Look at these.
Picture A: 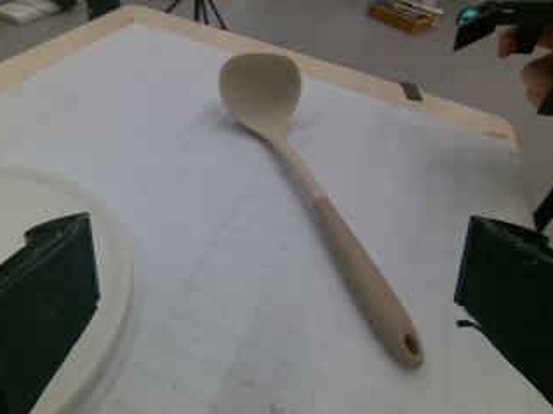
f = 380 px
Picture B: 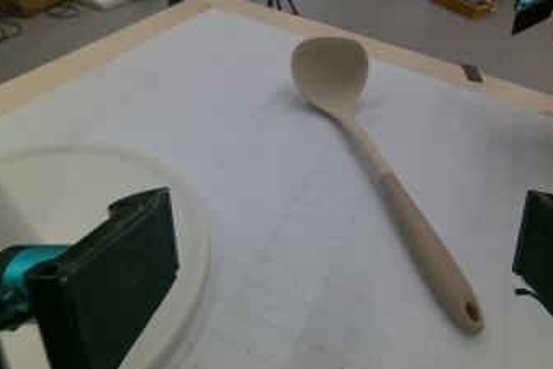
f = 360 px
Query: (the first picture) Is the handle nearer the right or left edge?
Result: right
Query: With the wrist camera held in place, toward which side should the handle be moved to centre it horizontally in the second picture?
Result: left
